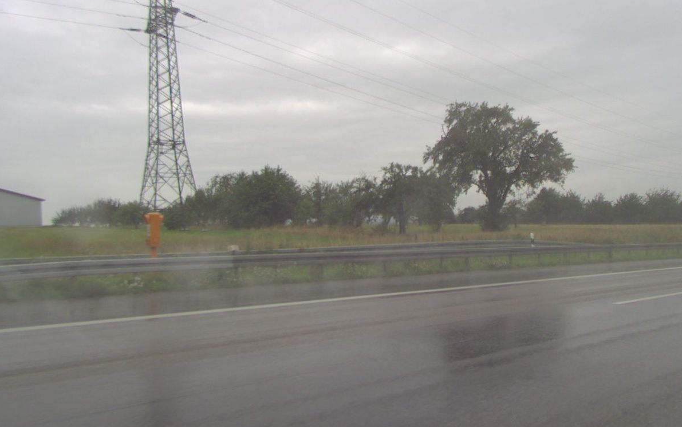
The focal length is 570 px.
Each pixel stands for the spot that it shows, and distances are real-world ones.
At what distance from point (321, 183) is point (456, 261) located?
5408 cm

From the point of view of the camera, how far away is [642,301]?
10990 mm

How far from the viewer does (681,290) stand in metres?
13.0

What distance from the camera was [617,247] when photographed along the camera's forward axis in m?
27.1

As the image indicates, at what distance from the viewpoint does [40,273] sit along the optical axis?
12.2 meters

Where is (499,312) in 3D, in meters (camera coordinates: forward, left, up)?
(9.64, -2.74, -1.64)

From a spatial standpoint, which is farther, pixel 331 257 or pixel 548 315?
pixel 331 257

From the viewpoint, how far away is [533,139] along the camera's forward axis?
5954 centimetres

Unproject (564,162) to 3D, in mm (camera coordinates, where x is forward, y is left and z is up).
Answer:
(54902, -21915, 4789)

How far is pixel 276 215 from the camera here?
2640 inches

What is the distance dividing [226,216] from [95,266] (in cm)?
5602

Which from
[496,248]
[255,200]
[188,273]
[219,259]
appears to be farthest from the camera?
[255,200]

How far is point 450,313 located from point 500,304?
177 cm

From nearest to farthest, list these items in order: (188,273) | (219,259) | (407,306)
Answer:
(407,306) → (219,259) → (188,273)

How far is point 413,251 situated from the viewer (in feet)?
62.1

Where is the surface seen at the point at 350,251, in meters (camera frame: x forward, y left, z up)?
(17.29, -0.32, -1.13)

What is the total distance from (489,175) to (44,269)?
5146cm

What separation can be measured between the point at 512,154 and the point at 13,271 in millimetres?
51783

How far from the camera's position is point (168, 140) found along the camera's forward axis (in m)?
62.8

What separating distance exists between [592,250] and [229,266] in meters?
21.8

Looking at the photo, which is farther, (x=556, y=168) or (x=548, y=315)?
(x=556, y=168)

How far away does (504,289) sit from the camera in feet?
42.8

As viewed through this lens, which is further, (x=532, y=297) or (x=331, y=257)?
(x=331, y=257)
